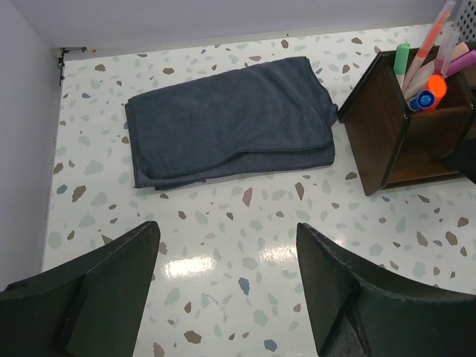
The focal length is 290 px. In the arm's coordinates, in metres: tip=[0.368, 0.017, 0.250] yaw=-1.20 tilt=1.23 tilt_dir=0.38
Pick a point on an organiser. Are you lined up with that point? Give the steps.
Organiser: pixel (399, 144)
Spot straight below the gripper: (237, 271)
Offset right in the image ~ 0.179 m
Offset up in the image ~ 0.123 m
Image right, in the arm's axes = (cos(yaw), sin(yaw)) = (cos(-1.20), sin(-1.20)) = (0.362, -0.932)
Image up, in the arm's axes = (-sin(yaw), cos(yaw)) = (0.932, 0.362)
Move = offset right * image right + offset up * image up = 0.179 * (0.362, -0.932) + 0.123 * (0.932, 0.362) = (0.179, -0.122) m
New position = tip + move = (0.368, 0.017) + (0.179, -0.122) = (0.547, -0.105) m
Distance to move = sqrt(0.179**2 + (-0.122)**2) = 0.217 m
Lined up (within 0.02 m)? 0.217 >= 0.02, so no
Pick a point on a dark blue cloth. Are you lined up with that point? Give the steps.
Dark blue cloth: pixel (260, 118)
Spot straight below the gripper: (237, 271)
Offset right in the image ~ 0.034 m
Offset up in the image ~ 0.218 m
Image right, in the arm's axes = (cos(yaw), sin(yaw)) = (cos(-1.20), sin(-1.20)) = (0.362, -0.932)
Image up, in the arm's axes = (-sin(yaw), cos(yaw)) = (0.932, 0.362)
Move = offset right * image right + offset up * image up = 0.034 * (0.362, -0.932) + 0.218 * (0.932, 0.362) = (0.215, 0.047) m
New position = tip + move = (0.368, 0.017) + (0.215, 0.047) = (0.583, 0.064) m
Distance to move = sqrt(0.215**2 + 0.047**2) = 0.220 m
Lined up (within 0.02 m)? 0.220 >= 0.02, so no
